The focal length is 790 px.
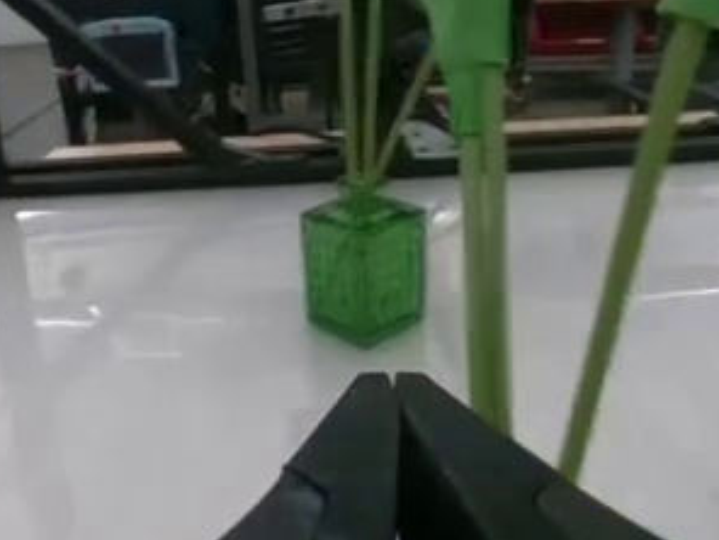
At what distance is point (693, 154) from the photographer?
28.52 inches

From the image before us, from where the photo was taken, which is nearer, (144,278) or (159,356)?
(159,356)

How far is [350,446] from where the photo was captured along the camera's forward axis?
80 mm

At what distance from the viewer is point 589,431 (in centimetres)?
14.8

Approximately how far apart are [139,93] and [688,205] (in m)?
0.466

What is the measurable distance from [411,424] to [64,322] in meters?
0.441

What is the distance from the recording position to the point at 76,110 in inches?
108.43

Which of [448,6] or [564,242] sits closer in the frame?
[448,6]

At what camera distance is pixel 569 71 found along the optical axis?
3472 mm

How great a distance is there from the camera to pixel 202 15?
8.623 ft

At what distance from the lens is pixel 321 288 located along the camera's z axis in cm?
45.0

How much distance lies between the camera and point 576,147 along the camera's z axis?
2.411 feet

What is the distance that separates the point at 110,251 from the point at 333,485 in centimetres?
54.9

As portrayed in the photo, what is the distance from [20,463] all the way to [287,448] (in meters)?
0.124

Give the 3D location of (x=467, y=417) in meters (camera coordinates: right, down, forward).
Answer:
(0.012, 0.017, 0.091)

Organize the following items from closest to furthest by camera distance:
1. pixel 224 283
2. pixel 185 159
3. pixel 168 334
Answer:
1. pixel 168 334
2. pixel 224 283
3. pixel 185 159

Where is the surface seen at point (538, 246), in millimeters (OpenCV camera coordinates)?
(126, -17, 568)

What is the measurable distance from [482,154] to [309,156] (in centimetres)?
57.8

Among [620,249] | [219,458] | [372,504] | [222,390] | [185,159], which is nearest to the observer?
[372,504]

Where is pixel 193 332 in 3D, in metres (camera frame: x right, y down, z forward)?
(-0.100, 0.037, 0.467)

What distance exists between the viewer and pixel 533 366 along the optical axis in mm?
422

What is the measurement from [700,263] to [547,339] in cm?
14.9

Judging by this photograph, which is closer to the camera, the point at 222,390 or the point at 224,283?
the point at 222,390
